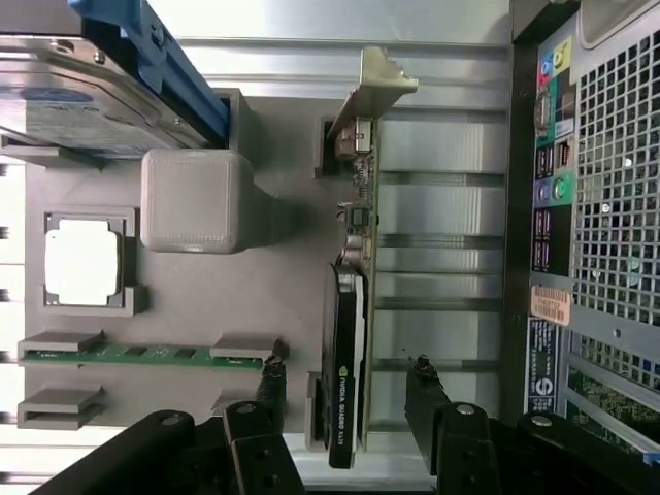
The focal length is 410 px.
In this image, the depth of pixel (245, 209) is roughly 11.8 cm.
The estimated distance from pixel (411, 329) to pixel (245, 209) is 17.1 cm.
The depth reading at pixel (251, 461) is 7.9 cm.
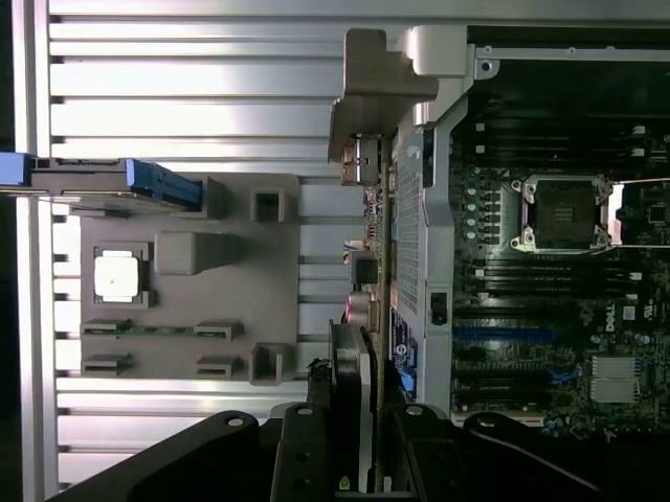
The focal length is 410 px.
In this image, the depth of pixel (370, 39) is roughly 11.1 cm.
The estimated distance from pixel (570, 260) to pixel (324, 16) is 33.9 cm.
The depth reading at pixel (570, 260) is 39.3 cm.
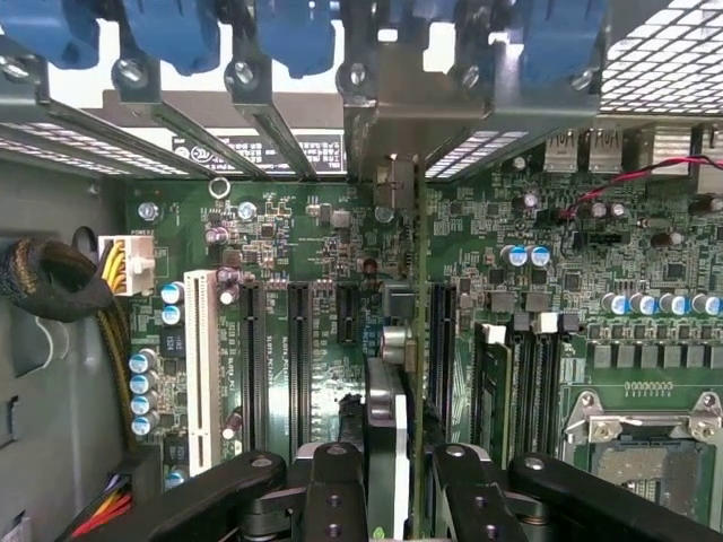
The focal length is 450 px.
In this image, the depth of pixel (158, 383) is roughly 19.1 cm.
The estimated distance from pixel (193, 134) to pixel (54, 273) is 7.0 cm.
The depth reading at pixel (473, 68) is 8.0 cm.
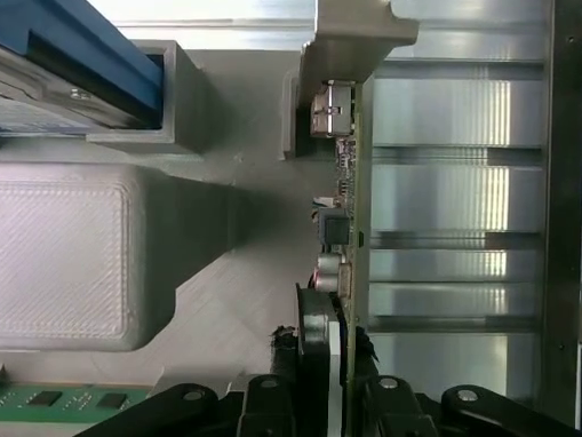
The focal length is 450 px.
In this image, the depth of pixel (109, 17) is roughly 21.0 cm.
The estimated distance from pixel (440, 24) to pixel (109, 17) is 15.5 cm.
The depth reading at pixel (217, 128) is 20.4 cm.
